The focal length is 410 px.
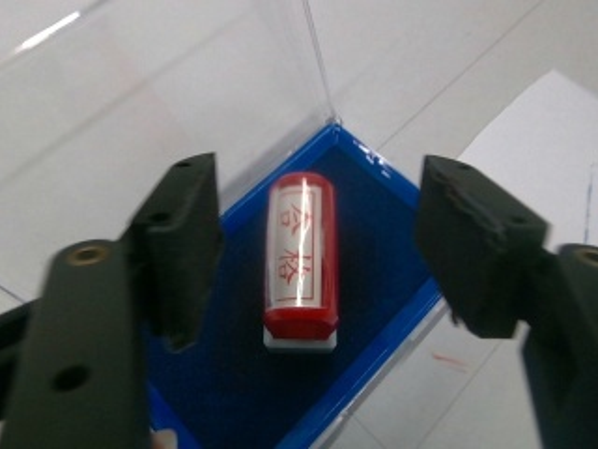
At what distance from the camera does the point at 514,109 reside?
20.2cm

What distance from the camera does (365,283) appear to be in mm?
152

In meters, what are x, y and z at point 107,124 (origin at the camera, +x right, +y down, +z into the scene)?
(-0.095, -0.049, 0.198)

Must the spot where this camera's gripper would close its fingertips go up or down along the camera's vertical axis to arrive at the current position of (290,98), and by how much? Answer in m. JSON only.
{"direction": "up", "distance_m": 0.059}

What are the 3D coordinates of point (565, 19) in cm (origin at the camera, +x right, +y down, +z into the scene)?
(14.9, -11.4, 22.8)

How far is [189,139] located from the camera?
0.640 feet

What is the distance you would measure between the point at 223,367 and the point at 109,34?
19.3 centimetres

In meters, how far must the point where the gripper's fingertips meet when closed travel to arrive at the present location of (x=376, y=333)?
0.06

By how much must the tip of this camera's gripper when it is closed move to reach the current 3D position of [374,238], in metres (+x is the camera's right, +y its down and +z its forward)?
(0.027, 0.010, 0.052)

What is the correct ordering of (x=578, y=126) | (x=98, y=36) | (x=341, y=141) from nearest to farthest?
(x=341, y=141) → (x=578, y=126) → (x=98, y=36)

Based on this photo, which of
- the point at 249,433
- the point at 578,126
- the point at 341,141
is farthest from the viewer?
the point at 578,126

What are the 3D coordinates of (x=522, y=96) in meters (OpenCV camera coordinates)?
(0.113, -0.065, 0.205)

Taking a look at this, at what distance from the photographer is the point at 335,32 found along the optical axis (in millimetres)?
223

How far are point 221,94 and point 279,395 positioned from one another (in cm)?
14.6

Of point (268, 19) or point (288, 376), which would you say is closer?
point (288, 376)

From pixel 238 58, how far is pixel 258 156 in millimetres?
62

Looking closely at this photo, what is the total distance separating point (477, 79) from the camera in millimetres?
210

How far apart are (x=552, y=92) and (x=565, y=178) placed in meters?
0.05

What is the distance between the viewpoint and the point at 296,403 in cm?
13.6

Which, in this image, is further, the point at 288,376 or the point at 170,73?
the point at 170,73

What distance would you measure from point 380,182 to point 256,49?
10.7 centimetres

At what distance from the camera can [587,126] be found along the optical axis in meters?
0.20

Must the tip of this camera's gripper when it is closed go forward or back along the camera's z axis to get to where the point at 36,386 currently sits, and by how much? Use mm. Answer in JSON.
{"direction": "back", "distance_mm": 57}

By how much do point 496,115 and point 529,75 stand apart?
0.111 feet

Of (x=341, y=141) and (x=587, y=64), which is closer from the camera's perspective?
(x=341, y=141)

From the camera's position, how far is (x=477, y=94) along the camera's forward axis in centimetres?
20.6

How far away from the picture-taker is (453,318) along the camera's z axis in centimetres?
15.9
